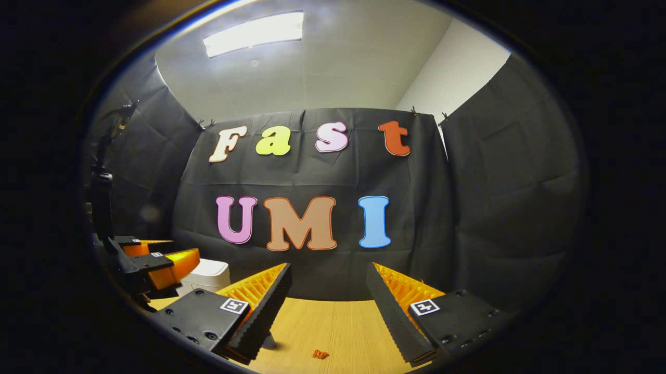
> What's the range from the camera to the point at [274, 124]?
About 101.2 cm
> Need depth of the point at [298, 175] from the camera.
About 86.0 cm
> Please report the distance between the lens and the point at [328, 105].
About 236.4 cm
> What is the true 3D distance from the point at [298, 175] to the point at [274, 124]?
About 51.0 cm
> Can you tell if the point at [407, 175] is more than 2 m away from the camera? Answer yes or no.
No
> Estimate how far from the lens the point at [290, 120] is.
About 101.8 cm
